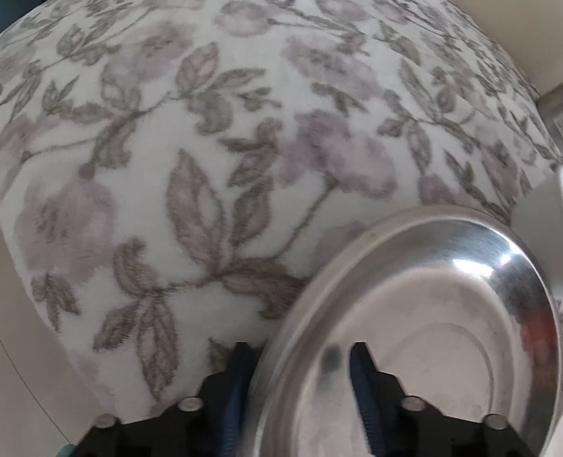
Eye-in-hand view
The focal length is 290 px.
So how far is the point at (392, 293) from the point at (477, 115) (centimeters)?
about 20.2 cm
So how far is the point at (510, 319) from the point at (473, 294) (centimeters)?
about 4.8 cm
So how far is the point at (83, 296) from the point at (66, 321) (centimeters)?
about 1.6 cm
Does the point at (473, 294) lie beyond 6 cm of the camera?
yes
What's the depth of the point at (83, 296) in this frame (centimeters)?
about 10.9 cm
What's the camera's distance to the point at (392, 293) (centimeters)?
about 13.9 cm
How far off is the point at (510, 319) from whoever took this picture (centimeters)?
about 15.3 cm
